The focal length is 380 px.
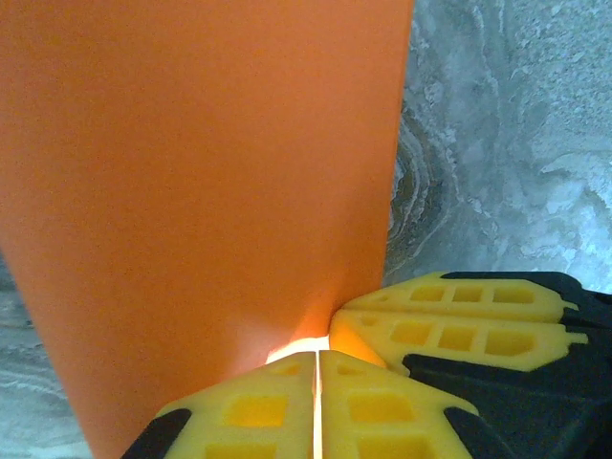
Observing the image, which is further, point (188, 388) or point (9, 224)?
point (188, 388)

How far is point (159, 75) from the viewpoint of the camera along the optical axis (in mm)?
69

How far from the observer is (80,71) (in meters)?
0.064

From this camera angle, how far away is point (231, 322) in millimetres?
100

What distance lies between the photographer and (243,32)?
73 millimetres

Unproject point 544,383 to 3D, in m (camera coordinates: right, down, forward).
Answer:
(0.045, 0.030, 0.072)

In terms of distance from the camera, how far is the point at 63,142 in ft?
0.219

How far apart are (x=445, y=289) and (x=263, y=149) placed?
6.9 cm

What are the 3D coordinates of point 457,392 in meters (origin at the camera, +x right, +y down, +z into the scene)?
(0.031, 0.034, 0.078)

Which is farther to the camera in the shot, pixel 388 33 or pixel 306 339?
pixel 306 339

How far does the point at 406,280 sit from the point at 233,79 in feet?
0.277

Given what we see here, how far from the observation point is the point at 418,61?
0.095m

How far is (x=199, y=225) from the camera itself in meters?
0.084

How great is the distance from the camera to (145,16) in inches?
2.55

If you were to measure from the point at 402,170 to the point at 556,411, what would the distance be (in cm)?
6.8

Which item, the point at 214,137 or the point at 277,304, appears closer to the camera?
the point at 214,137

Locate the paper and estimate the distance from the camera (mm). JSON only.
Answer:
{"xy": [201, 191], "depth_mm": 82}

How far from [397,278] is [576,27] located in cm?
9.8
